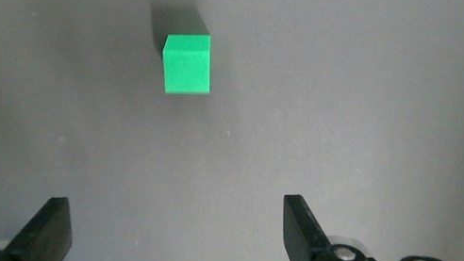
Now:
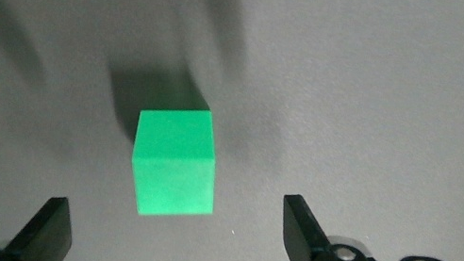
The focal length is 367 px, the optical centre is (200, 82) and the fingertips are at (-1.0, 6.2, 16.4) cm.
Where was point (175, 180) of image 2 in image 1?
[187, 66]
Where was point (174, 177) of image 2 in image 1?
[186, 65]
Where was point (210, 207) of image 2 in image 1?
[208, 87]
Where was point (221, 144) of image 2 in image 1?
[217, 59]
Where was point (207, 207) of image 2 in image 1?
[206, 86]
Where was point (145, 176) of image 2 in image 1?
[170, 64]
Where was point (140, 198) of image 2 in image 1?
[166, 80]
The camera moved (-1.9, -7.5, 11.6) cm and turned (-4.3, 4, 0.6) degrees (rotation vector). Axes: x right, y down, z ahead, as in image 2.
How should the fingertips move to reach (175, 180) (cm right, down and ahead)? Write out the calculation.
Same point in image 1: (187, 66)
Lens distortion: small
Corrected for the turn = (187, 66) rotated by (4.3, -4, -0.6) degrees = (161, 38)
Shift in y = 38 - 180 = -142 px
Pixels from centre = 38 - 82 = -44 px
Depth = (focal length * move down - pixels from centre * move ahead) / shift = (367 * (-7.5) - (-44) * 11.6) / (-142) = (-2752.5 - (-510.4)) / (-142) = -2242.1 / (-142) = 15.8 cm
Right of the camera = (x - centre x) * depth / focal length = (175 - 200) * 15.8 / 367 = -1.1 cm
Down from the camera = (y - centre y) * depth / focal length = (180 - 82) * 15.8 / 367 = 4.2 cm
Offset = (right, down, depth) - fingertips = (-1.1, 4.2, 15.8) - (-1.0, 6.2, 16.4) = (-0.1, -2.0, -0.6) cm
Between the fingers? no
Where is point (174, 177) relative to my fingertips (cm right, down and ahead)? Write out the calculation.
Same point in image 1: (186, 65)
Lens distortion: small
Corrected for the turn = (186, 65) rotated by (4.3, -4, -0.6) degrees = (160, 37)
Shift in y = 37 - 177 = -140 px
Pixels from centre = 37 - 82 = -45 px
Depth = (focal length * move down - pixels from centre * move ahead) / shift = (367 * (-7.5) - (-45) * 11.6) / (-140) = (-2752.5 - (-522)) / (-140) = -2230.5 / (-140) = 15.9 cm
Right of the camera = (x - centre x) * depth / focal length = (174 - 200) * 15.9 / 367 = -1.1 cm
Down from the camera = (y - centre y) * depth / focal length = (177 - 82) * 15.9 / 367 = 4.1 cm
Offset = (right, down, depth) - fingertips = (-1.1, 4.1, 15.9) - (-1.0, 6.2, 16.4) = (-0.1, -2.1, -0.5) cm
Between the fingers? no
